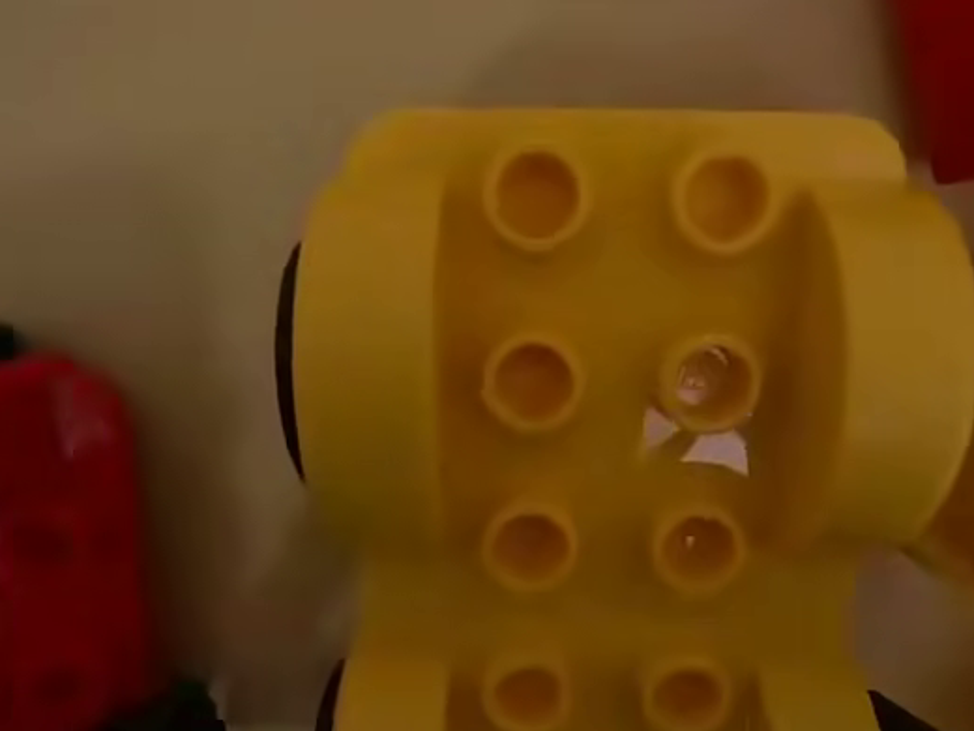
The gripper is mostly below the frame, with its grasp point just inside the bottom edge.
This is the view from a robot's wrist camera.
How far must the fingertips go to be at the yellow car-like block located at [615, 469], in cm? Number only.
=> 4.2
